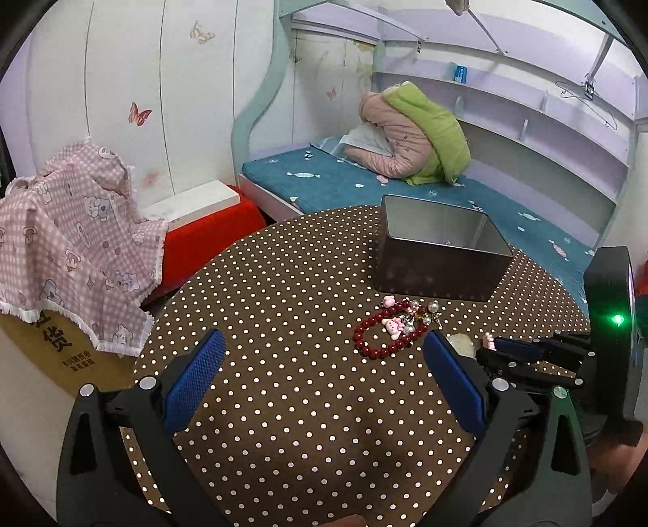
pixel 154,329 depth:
19.7cm
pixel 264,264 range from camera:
28.2cm
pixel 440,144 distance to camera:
107.3cm
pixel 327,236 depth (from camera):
32.8cm
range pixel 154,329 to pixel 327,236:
23.8cm
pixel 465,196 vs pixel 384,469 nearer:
pixel 384,469
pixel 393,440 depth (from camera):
14.0cm
